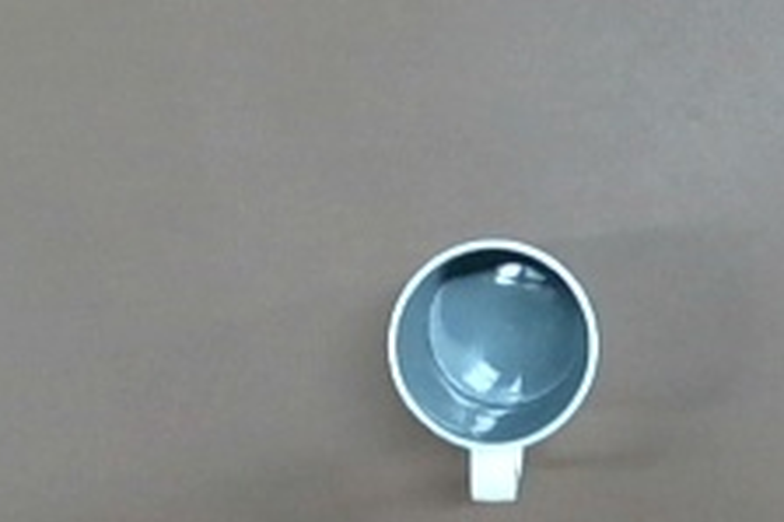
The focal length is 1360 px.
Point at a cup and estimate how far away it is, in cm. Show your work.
Pixel: (491, 331)
Edges: (417, 420), (585, 299)
Size in the image = √((585 − 417)² + (420 − 299)²) = 207 px
Real size ≈ 9.2 cm
Distance = focal length × real size ÷ size in the image = 1360 × 9.2 ÷ 207 = 60.4 cm
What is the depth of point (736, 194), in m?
0.606
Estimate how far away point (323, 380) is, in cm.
62.2
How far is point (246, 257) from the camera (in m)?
0.615
